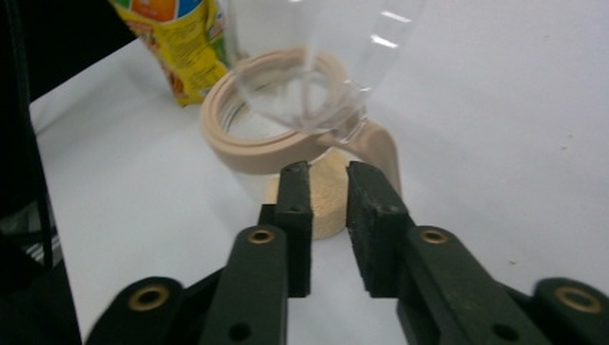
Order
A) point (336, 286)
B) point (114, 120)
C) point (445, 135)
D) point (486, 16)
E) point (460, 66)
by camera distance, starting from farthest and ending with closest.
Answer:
point (114, 120)
point (486, 16)
point (460, 66)
point (445, 135)
point (336, 286)

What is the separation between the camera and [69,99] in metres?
0.428

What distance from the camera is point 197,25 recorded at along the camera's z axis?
0.266m

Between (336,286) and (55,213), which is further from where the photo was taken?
(55,213)

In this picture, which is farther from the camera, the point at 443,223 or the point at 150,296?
the point at 443,223

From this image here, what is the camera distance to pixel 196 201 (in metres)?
0.263

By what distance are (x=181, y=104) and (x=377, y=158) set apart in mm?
286

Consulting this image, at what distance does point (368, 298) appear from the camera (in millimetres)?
182

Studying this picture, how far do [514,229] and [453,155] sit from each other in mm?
63

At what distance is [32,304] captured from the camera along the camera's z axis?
0.281 meters

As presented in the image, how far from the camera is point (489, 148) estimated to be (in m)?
0.219

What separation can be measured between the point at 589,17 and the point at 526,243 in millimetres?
228

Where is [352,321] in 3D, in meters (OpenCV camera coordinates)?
(0.028, 0.085, 0.178)

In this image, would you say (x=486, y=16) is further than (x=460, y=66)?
Yes

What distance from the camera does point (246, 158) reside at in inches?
5.66

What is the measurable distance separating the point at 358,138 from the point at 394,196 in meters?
0.039

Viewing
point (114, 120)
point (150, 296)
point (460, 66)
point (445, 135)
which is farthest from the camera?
point (114, 120)

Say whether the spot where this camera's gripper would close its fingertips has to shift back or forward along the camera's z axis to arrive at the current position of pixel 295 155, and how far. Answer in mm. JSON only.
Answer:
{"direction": "forward", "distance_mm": 29}

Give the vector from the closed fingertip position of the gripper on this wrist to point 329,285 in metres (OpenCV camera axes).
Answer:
(0.007, 0.063, 0.081)

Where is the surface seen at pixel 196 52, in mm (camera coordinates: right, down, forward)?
(-98, -109, 283)

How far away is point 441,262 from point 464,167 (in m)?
0.176

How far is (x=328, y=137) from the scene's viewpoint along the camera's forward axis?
124 mm

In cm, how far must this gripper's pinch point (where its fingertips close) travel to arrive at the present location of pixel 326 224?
8.9

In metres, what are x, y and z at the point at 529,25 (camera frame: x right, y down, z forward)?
(0.205, -0.134, 0.282)

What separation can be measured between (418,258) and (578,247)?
16.4 cm

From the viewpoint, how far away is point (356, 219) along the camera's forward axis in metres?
0.089

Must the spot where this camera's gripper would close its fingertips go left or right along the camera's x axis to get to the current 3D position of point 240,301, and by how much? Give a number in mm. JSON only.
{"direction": "left", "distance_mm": 20}
